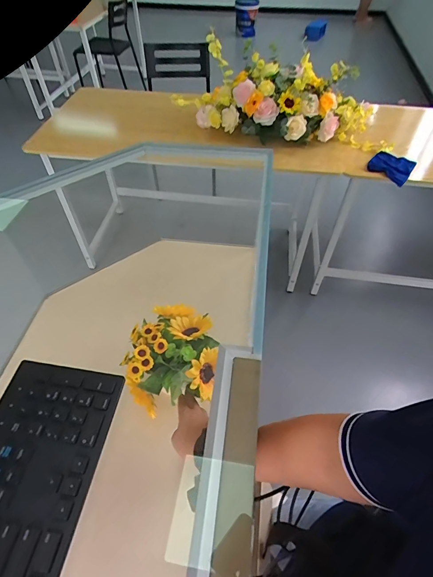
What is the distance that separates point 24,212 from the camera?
143.1 cm

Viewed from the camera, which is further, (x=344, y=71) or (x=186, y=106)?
(x=186, y=106)

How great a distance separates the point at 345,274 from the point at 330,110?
73.2 centimetres

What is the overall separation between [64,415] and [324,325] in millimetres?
1588

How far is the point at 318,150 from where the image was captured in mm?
1250

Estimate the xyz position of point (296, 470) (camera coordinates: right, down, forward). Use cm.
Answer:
(8.8, 20.2, 37.4)

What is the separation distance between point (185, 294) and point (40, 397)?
23.40 inches

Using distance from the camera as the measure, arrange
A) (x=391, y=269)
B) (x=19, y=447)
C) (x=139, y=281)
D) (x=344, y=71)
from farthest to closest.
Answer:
1. (x=391, y=269)
2. (x=344, y=71)
3. (x=139, y=281)
4. (x=19, y=447)

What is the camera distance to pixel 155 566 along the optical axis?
0.583 meters

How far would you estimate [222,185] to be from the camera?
2014 mm

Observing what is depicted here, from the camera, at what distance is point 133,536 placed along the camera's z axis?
0.592 m

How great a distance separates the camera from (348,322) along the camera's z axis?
174.2 centimetres

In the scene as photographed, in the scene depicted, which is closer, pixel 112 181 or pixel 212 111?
pixel 212 111

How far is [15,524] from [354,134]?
1388mm

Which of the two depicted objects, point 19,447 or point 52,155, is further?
point 52,155

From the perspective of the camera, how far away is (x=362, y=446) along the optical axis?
30.8 cm

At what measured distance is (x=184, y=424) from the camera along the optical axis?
54.7 centimetres

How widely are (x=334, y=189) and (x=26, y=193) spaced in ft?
3.992

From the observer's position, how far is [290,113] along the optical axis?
1.156 meters

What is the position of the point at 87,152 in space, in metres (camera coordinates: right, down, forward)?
(-0.522, -0.550, 1.361)

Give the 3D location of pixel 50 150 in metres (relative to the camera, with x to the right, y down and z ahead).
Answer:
(-0.647, -0.538, 1.318)

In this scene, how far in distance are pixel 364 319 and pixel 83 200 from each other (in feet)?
5.534

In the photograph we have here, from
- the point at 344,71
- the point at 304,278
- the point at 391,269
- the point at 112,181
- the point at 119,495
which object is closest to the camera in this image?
the point at 119,495
